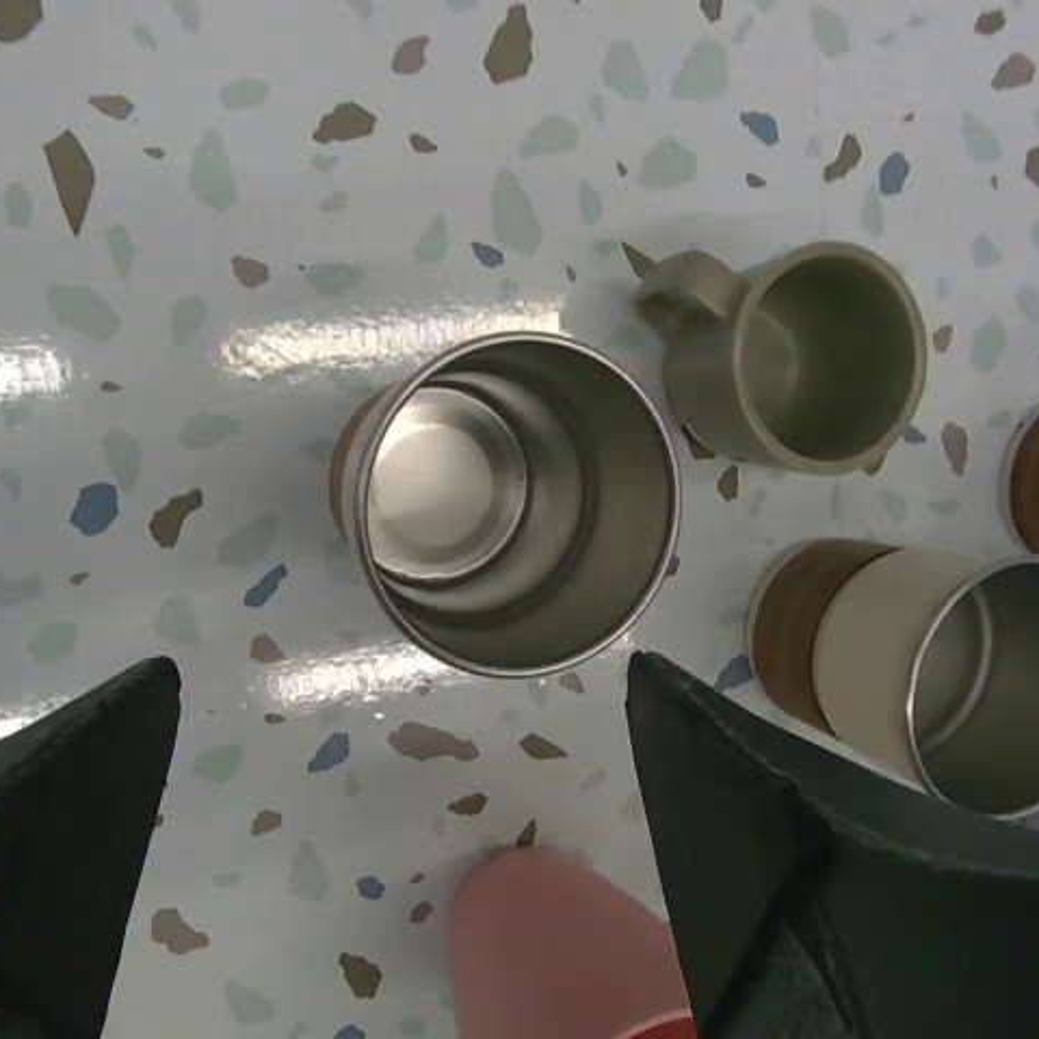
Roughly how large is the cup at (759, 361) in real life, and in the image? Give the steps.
Physical size ~ 7.6 cm
Edges: (664, 367), (926, 352)
Size in pixels = sqrt((926 - 664)**2 + (367 - 352)**2) = 262 px
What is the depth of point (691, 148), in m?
0.28
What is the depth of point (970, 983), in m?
0.06
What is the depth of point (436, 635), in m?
0.20
